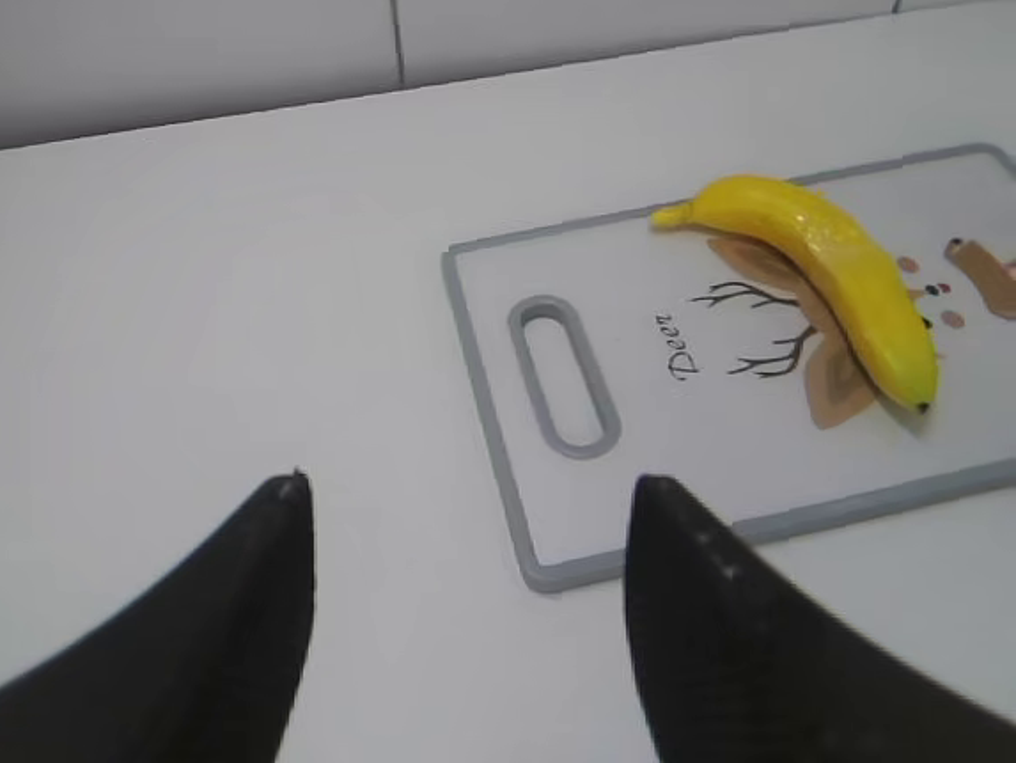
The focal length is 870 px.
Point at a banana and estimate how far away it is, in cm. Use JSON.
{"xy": [781, 213], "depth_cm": 49.6}
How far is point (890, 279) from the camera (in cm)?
45.2
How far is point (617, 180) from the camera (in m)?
0.581
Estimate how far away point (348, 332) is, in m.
0.511
